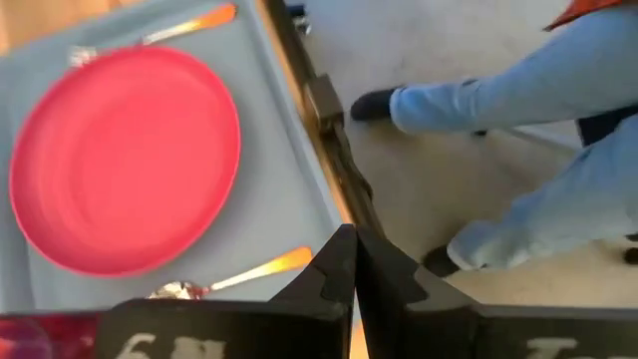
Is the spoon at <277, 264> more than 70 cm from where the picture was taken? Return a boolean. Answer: false
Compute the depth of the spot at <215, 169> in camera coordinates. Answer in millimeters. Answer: 347 mm
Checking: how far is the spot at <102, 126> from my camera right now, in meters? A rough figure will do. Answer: 0.38 m
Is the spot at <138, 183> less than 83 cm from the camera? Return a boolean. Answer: true
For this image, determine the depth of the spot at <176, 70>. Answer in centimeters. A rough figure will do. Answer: 38 cm
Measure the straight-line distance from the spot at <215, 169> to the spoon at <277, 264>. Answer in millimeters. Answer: 121 mm
